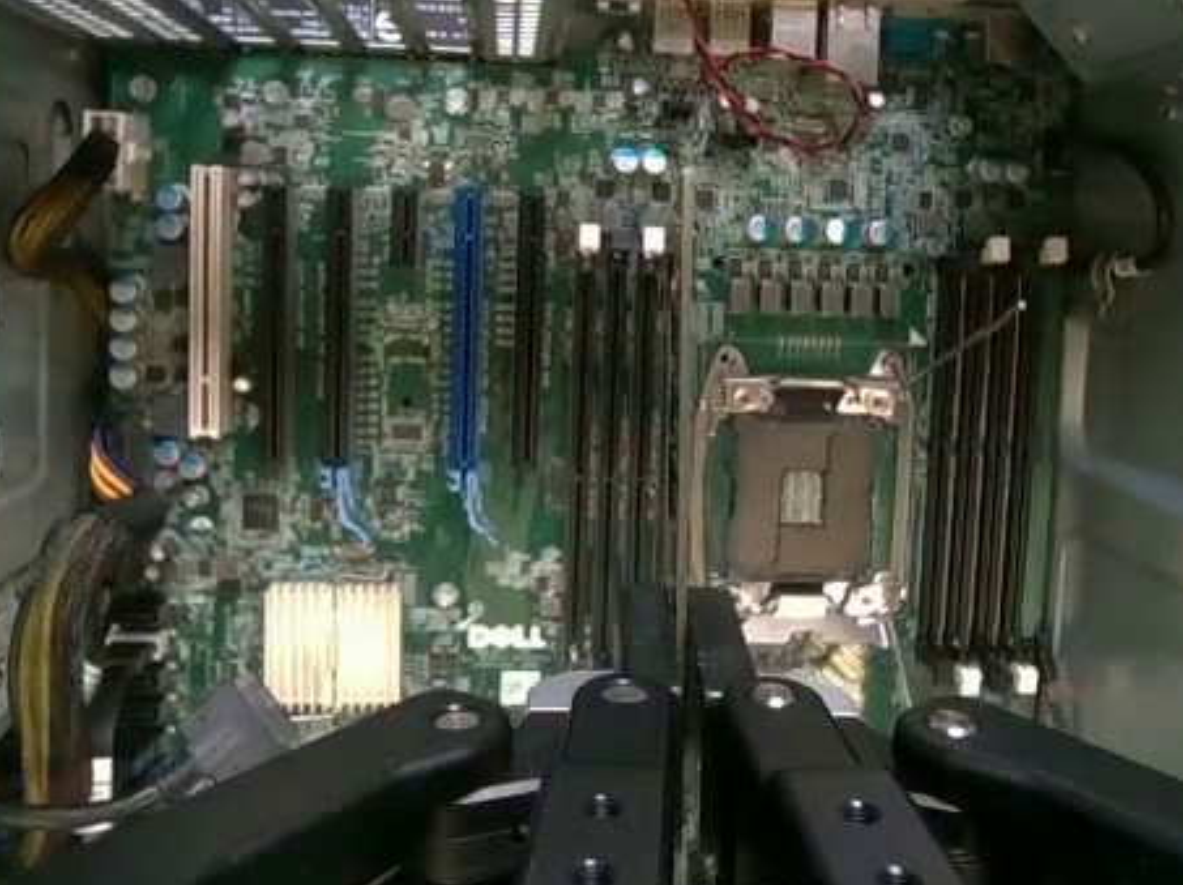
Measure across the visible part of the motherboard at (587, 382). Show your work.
True size ≈ 32.0 cm
Endpoints: (108, 405), (1055, 361)
Apparent size = √((1055 − 108)² + (405 − 361)²) = 948 px
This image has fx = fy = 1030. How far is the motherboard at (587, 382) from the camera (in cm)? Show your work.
Depth = focal length × true size ÷ apparent size = 1030 × 32.0 ÷ 948 = 34.8 cm
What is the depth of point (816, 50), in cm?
32.3
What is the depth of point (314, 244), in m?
0.335
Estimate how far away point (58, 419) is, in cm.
31.6
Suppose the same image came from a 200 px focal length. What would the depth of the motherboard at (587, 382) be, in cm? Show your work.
Depth = focal length × true size ÷ apparent size = 200 × 32.0 ÷ 948 = 6.8 cm
